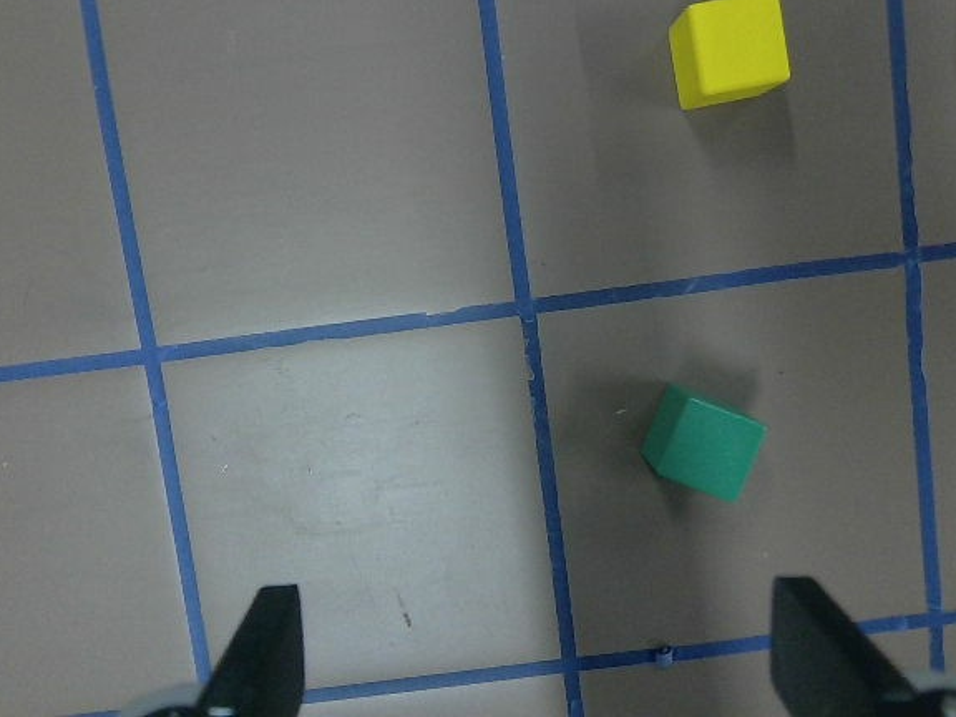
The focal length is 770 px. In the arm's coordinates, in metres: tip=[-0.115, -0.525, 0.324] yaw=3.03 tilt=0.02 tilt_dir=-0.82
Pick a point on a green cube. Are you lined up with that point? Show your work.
Green cube: at (702, 443)
Where the gripper would land: (497, 363)
Gap right in the picture ≈ 0.119 m
Gap up in the picture ≈ -0.043 m
Picture right, in the arm's axes = (cos(yaw), sin(yaw)) = (cos(3.03), sin(3.03)) = (-0.994, 0.111)
Picture up, in the arm's axes = (-sin(yaw), cos(yaw)) = (-0.111, -0.994)
Move = gap right × picture right + gap up × picture up = 0.119 × (-0.994, 0.111) + (-0.043) × (-0.111, -0.994) = (-0.114, 0.056) m
New position = tip + move = (-0.115, -0.525) + (-0.114, 0.056) = (-0.229, -0.469) m
Length of the move = √((-0.114)² + 0.056²) = 0.127 m
Lined up (within 0.02 m)? 0.127 ≥ 0.02, so no
